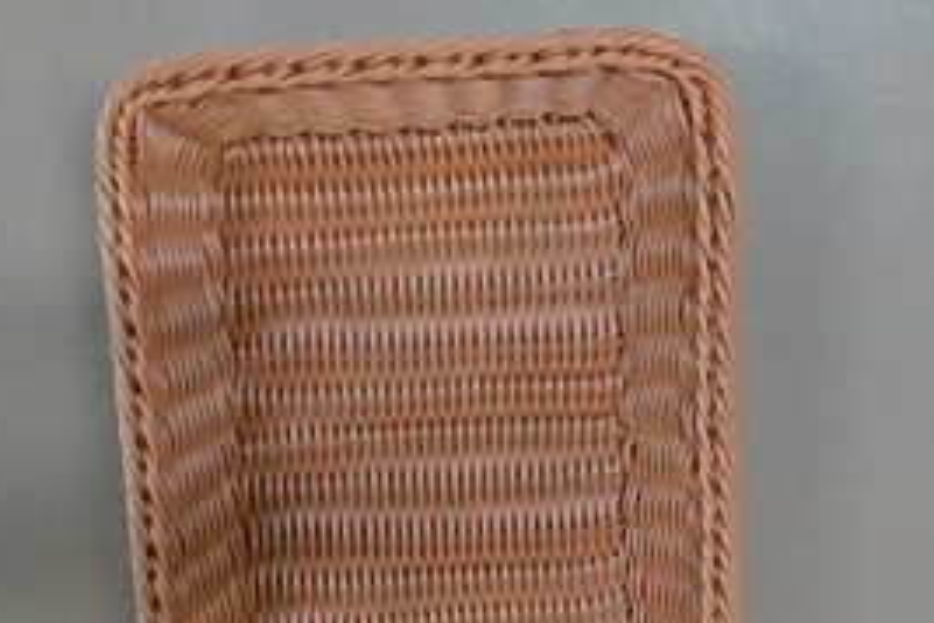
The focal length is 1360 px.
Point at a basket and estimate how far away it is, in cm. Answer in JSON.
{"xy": [418, 274], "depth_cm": 58.4}
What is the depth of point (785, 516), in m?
0.60
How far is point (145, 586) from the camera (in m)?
0.55
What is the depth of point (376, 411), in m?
0.59
